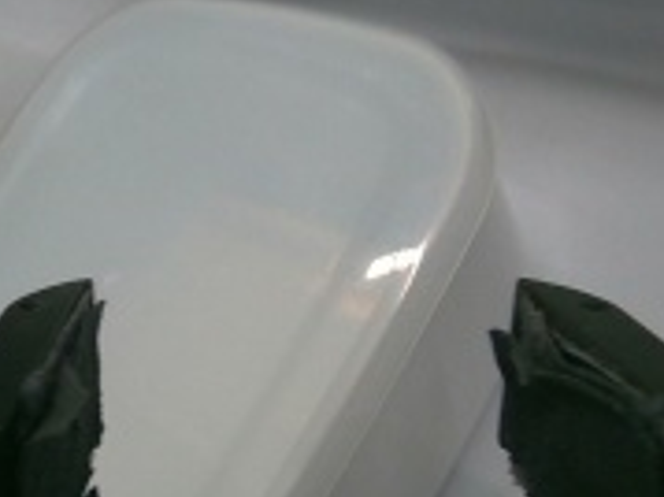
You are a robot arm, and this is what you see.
The box near <194, 298> — depth, in mm? 137
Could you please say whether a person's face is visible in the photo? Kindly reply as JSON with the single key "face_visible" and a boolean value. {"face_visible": false}
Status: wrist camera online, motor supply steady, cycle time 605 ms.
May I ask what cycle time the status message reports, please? 605 ms
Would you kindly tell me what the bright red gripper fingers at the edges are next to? The gripper fingers are actually a dark greenish-black rather than bright red, and they are next to a pale, translucent-looking container.
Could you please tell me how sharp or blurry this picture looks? Rather soft and blurry
